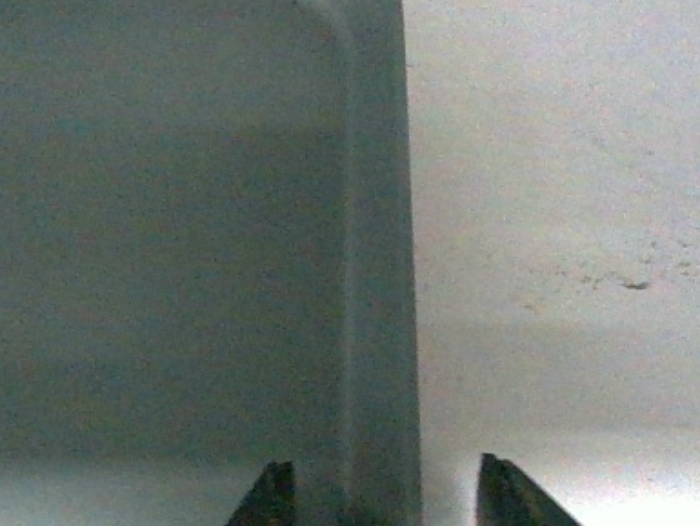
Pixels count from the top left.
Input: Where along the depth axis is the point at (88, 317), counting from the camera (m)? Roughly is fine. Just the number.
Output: 0.12
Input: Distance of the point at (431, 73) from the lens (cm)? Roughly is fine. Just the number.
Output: 16
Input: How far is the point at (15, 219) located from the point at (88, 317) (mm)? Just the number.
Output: 26
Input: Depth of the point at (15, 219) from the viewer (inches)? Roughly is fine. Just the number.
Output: 5
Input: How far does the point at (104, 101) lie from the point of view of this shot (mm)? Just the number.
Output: 142
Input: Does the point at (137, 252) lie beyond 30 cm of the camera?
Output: nope
